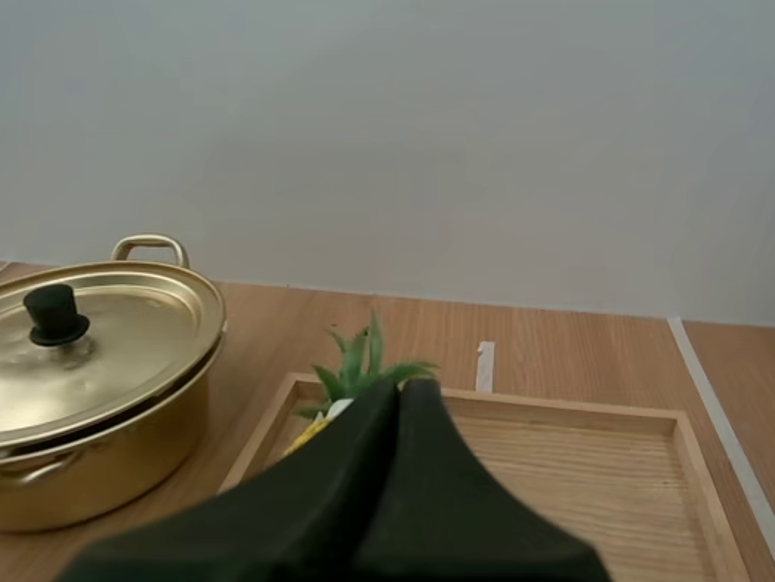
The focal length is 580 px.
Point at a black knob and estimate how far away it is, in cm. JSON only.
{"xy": [52, 305], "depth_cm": 30.1}
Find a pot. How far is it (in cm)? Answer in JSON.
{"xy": [104, 347], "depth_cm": 31.1}
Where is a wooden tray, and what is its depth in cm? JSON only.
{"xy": [617, 473], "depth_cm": 33.9}
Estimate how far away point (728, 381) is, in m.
0.439
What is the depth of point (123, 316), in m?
0.339
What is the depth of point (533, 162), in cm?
46.5
